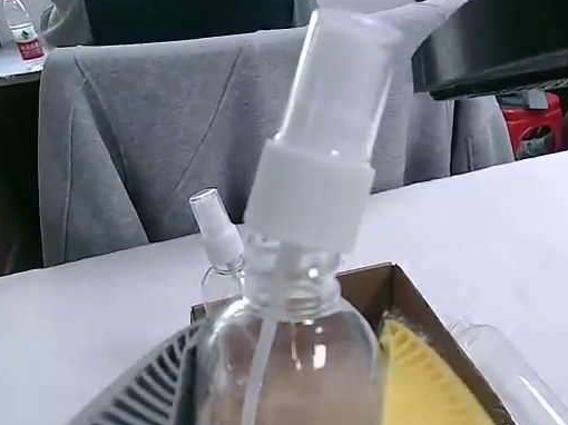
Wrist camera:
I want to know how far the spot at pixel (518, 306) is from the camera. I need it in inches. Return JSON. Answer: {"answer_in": 15.2}
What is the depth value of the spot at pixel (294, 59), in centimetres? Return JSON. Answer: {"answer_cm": 54.2}
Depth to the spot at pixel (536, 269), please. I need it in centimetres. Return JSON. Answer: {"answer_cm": 41.8}
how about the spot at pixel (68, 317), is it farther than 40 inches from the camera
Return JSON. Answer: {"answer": false}
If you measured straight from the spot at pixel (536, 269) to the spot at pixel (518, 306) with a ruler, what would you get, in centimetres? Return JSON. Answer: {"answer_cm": 5.0}
